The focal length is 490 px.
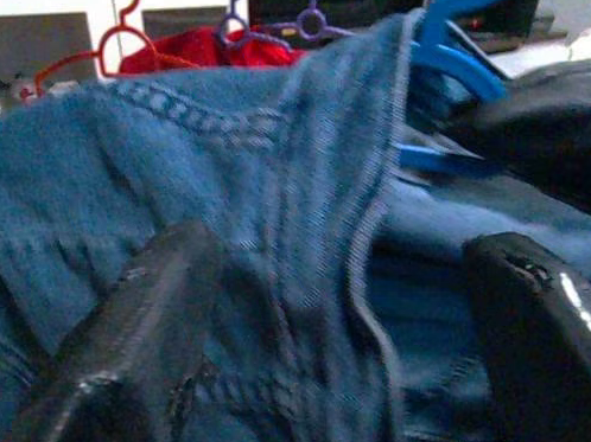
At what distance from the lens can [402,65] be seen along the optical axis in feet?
0.453

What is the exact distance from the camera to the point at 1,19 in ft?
2.919

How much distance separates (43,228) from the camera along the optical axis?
16.3cm

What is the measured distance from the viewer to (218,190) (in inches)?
5.80

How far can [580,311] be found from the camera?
0.067 metres

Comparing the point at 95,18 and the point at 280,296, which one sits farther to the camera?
the point at 95,18

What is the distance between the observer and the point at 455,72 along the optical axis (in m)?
0.157

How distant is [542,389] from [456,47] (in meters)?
0.124

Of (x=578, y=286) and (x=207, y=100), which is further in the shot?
(x=207, y=100)

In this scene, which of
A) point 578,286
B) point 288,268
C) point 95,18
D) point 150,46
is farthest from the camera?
point 95,18

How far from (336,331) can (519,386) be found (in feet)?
0.190

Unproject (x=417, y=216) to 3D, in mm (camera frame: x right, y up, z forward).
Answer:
(41, 2, 160)

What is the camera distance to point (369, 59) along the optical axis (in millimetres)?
144

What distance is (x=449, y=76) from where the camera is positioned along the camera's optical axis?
0.160 meters

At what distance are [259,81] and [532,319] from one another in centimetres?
11.6

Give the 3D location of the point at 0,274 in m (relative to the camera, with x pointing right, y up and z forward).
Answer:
(-0.100, -0.018, 0.164)

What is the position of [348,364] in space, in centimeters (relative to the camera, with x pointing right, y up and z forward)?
(1.4, -3.8, 12.9)

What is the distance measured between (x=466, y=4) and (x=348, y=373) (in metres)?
0.116

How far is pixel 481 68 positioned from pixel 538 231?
5.9 centimetres

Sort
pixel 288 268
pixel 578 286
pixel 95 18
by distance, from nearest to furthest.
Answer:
pixel 578 286
pixel 288 268
pixel 95 18

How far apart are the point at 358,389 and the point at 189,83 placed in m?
0.110

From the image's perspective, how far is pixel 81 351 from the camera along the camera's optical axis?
64 mm

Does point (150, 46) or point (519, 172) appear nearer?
point (519, 172)
